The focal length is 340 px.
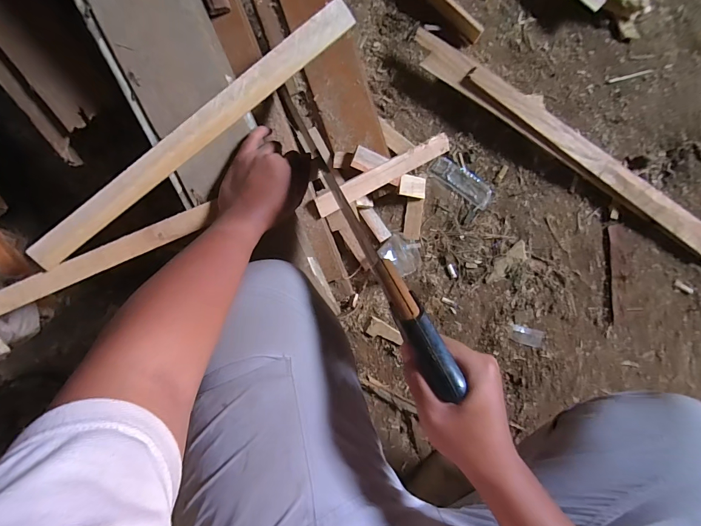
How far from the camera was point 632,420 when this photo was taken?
1.296 feet

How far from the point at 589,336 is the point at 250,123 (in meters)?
0.716

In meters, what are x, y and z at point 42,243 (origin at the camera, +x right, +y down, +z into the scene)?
(-0.382, -0.024, 0.427)

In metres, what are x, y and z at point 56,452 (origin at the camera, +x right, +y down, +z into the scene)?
(-0.157, 0.102, 0.184)

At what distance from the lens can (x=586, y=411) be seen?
44.1cm

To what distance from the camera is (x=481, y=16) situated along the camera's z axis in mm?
637

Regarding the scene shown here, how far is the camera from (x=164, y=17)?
419 millimetres

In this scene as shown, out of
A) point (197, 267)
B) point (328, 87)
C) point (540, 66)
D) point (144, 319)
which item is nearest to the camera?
point (144, 319)

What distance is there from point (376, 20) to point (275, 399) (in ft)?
2.201

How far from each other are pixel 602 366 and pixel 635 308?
12.7 centimetres

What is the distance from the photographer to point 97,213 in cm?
43.4

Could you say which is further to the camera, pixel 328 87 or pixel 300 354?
pixel 328 87

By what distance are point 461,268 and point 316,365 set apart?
1.310 feet

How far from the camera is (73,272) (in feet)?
1.470

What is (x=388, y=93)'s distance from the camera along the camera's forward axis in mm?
649

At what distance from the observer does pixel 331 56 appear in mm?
556

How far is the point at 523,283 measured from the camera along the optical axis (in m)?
0.663

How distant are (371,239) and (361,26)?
0.396 meters

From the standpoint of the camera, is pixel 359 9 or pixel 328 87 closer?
pixel 328 87

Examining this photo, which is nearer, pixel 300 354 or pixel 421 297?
pixel 300 354

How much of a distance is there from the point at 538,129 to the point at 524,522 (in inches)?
22.85

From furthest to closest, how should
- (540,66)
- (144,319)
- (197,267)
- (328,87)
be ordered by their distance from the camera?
(540,66) > (328,87) > (197,267) > (144,319)

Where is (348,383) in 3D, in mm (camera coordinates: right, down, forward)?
(-2, 140, 399)
